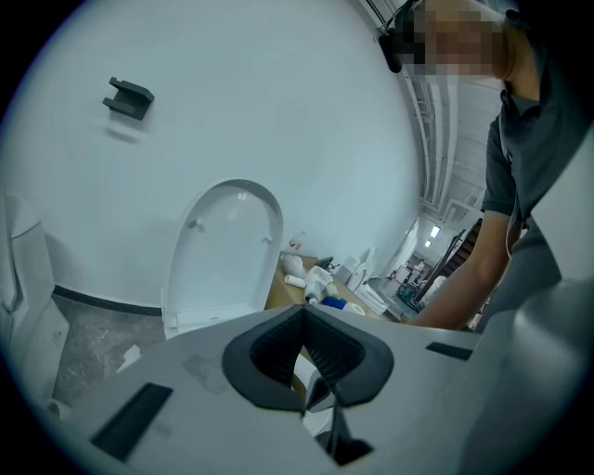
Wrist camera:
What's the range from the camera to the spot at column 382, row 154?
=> 0.96 m
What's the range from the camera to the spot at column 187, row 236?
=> 0.33 m
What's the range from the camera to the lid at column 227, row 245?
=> 0.42 m
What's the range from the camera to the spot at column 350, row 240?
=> 1.22 m
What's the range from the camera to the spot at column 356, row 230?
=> 1.22 m
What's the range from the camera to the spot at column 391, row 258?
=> 2.84 m
